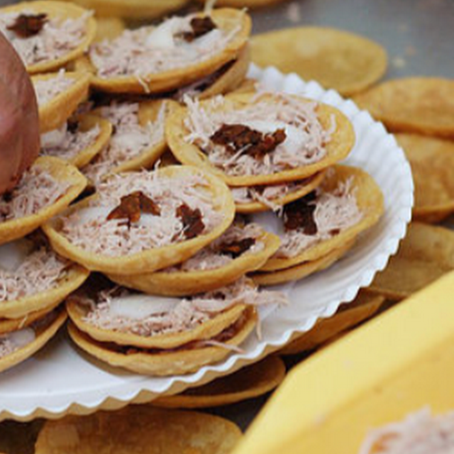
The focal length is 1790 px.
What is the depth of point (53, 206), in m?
0.621
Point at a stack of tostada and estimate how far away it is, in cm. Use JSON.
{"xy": [73, 222], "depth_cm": 63.5}
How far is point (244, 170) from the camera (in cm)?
65.1
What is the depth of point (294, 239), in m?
0.644
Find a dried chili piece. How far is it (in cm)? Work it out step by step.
Pixel: (247, 139)
Edges: (210, 136), (281, 142)
Size in the image = √((281 - 210)² + (142 - 136)²) = 71 px
Actual size ≈ 2.6 cm
Distance from the camera = focal length · actual size / size in the image = 1790 · 2.6 / 71 = 65.5 cm
